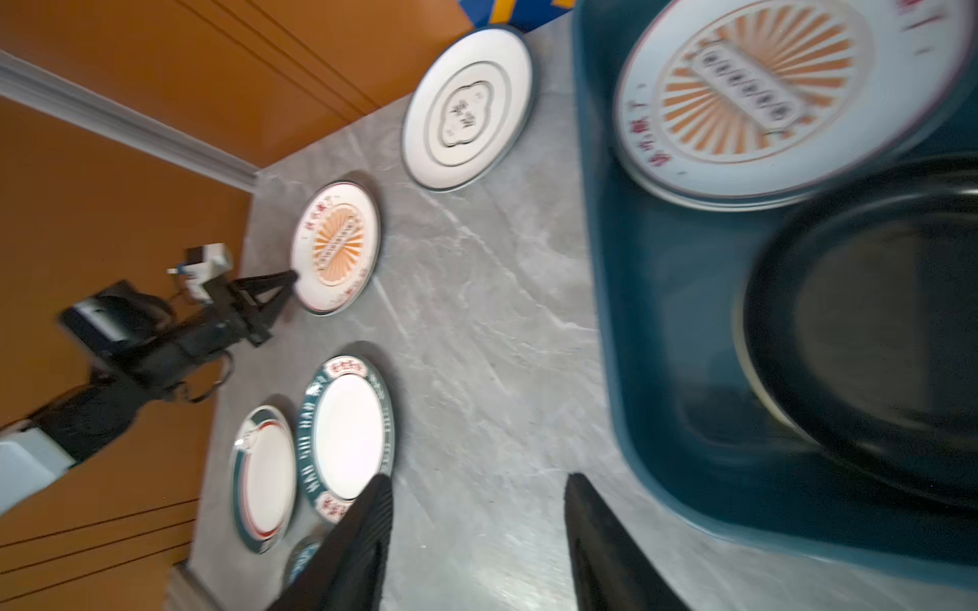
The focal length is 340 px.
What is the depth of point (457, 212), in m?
0.386
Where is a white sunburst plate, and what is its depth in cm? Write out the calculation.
Position in the image: (337, 232)
Edge pixels: (317, 313), (352, 183)
Size in pixels = sqrt((352 - 317)^2 + (313 - 183)^2) = 135 px
Real size: about 18.0 cm
Distance = focal length * real size / size in pixels = 340 * 18.0 / 135 = 45.3 cm
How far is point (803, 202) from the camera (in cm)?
18.9
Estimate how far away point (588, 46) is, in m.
0.253
